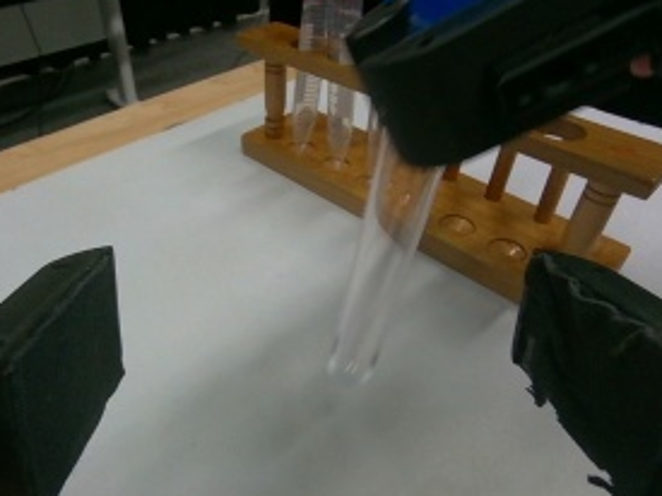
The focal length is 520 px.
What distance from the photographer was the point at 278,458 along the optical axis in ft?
0.665

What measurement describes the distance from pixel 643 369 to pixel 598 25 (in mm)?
53

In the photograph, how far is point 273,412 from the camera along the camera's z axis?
0.218 meters

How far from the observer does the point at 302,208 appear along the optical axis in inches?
13.04

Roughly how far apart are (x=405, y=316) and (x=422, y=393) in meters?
0.045

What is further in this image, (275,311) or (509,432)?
(275,311)

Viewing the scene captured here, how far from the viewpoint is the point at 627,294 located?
0.082 meters

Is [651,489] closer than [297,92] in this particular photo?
Yes

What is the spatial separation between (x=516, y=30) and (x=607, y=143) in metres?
0.172

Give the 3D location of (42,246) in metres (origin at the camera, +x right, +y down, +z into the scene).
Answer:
(-0.168, -0.001, 0.287)

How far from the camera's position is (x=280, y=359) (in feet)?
0.787

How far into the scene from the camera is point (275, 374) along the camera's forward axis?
23.3cm

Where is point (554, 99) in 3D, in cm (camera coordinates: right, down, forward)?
(3.6, -2.4, 9.1)

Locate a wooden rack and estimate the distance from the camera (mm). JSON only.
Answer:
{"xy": [603, 152], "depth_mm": 229}

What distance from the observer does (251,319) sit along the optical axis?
0.257m

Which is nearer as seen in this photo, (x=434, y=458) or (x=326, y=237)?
(x=434, y=458)

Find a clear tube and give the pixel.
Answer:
(374, 270)

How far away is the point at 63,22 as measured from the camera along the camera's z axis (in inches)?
59.49

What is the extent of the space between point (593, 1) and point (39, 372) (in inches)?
3.83
